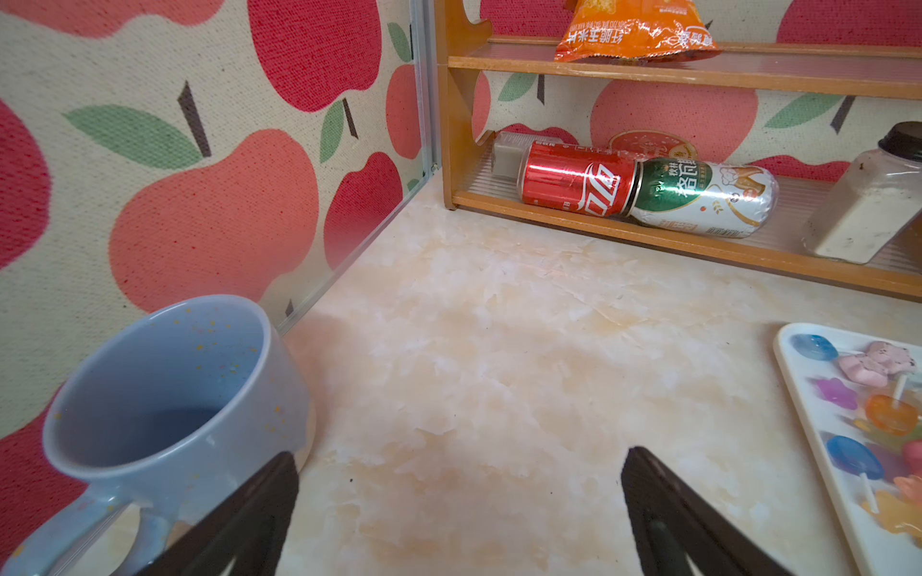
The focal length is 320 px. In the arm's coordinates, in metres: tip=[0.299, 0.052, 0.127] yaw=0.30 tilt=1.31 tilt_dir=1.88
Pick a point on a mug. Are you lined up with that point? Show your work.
Mug: pixel (164, 399)
Spot straight below the gripper: (458, 556)
Offset right in the picture ≈ -0.173 m
Offset up in the picture ≈ 0.061 m
Picture right, in the arm's axes = (cos(yaw), sin(yaw)) = (cos(0.30), sin(0.30)) = (0.955, 0.296)
Picture up, in the arm's axes = (-sin(yaw), cos(yaw)) = (-0.296, 0.955)
Move = offset right × picture right + offset up × picture up = -0.173 × (0.955, 0.296) + 0.061 × (-0.296, 0.955) = (-0.183, 0.007) m
Goal = tip + move = (0.299, 0.052) + (-0.183, 0.007) = (0.116, 0.059) m
Length of the move = √((-0.183)² + 0.007²) = 0.183 m
Lined up (within 0.02 m)? 0.183 ≥ 0.02, so no
